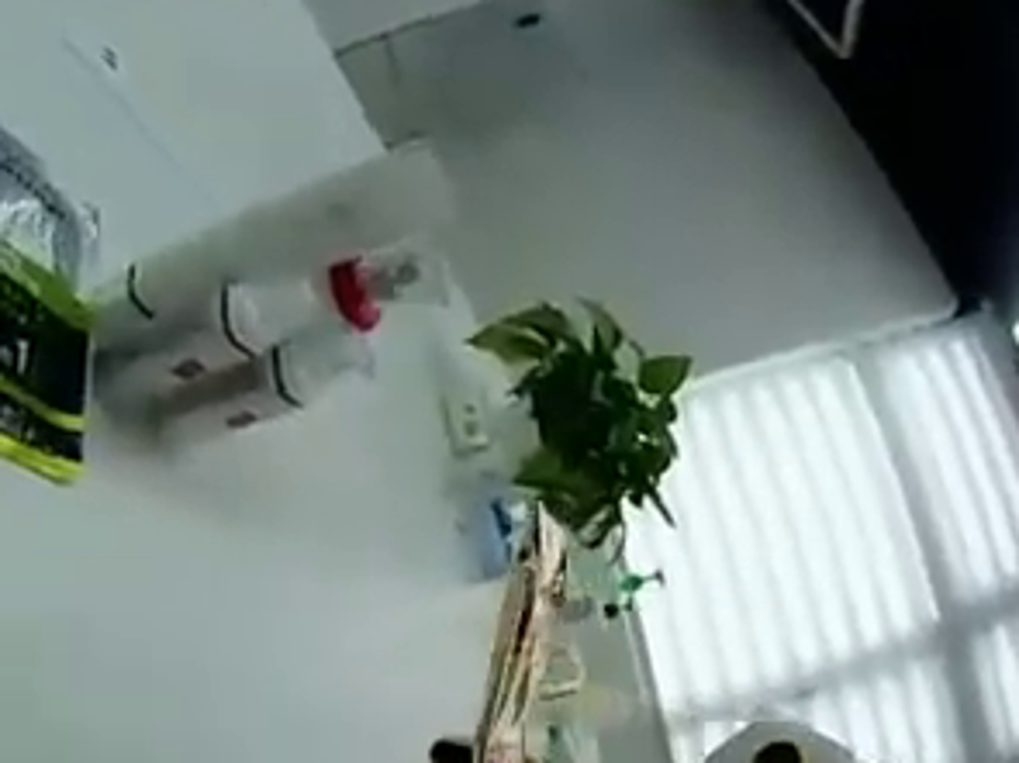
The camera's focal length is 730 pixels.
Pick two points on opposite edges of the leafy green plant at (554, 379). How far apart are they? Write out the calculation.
Real size ≈ 38.6 cm
Opposite edges: (488, 321), (664, 477)
Size in pixels = sqrt((664 - 488)^2 + (477 - 321)^2) = 235 px
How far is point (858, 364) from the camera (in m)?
2.373
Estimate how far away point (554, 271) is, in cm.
278.8
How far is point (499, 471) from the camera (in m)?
1.079
